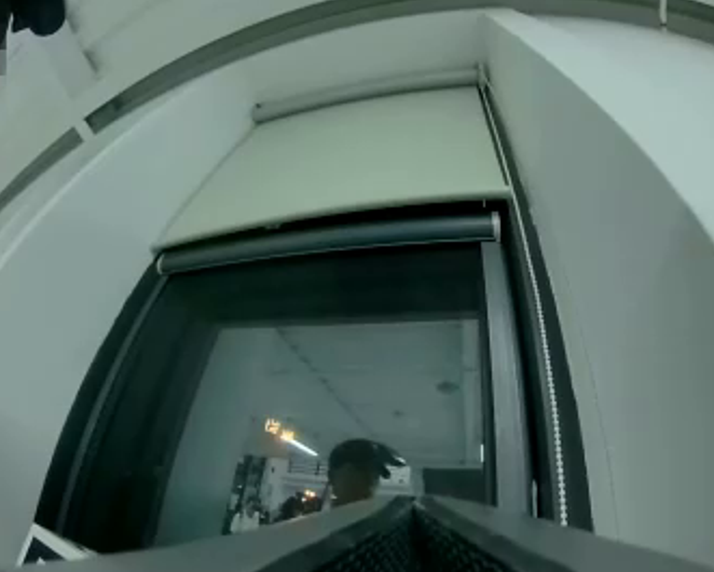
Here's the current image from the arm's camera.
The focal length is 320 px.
**does the roller blind near column 346, row 165 sit further than 10 inches away from the lens
[a] Yes [b] No**
a

**What is the depth value of pixel column 598, row 426?
[a] 8.2 inches [b] 16.1 inches**
a

**Give me the range from the camera to pixel column 665, row 264.
[a] 9.7 inches [b] 5.2 inches [c] 2.8 inches**
b

**What depth does the camera see pixel column 460, row 50 at?
[a] 33.0 inches [b] 48.1 inches**
a

**How far would I have to move to get from the roller blind near column 346, row 165 to pixel column 536, row 132 in a straight line?
[a] 8.2 inches [b] 15.2 inches**
b

